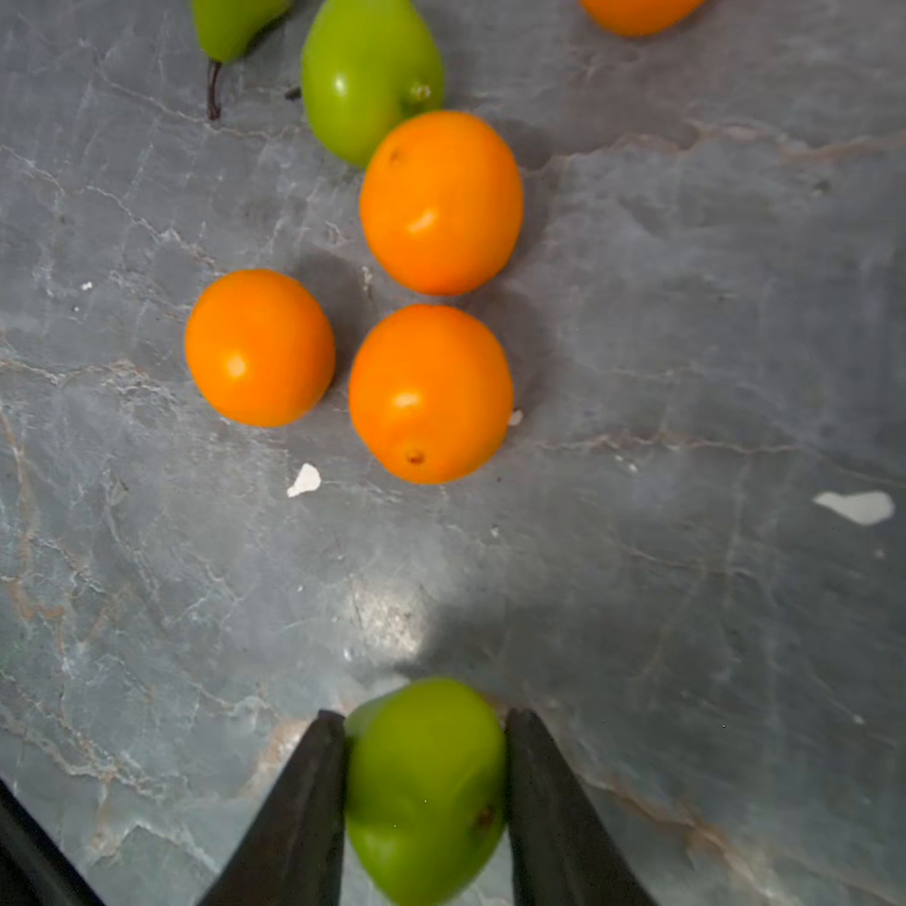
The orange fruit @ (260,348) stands 3.0 cm high.
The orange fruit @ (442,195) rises 2.9 cm from the table.
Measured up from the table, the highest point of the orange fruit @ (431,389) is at 3.0 cm.
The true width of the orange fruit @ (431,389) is 3.1 cm.
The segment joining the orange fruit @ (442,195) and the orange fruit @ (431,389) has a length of 3.3 cm.
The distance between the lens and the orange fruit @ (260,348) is 10.4 cm.
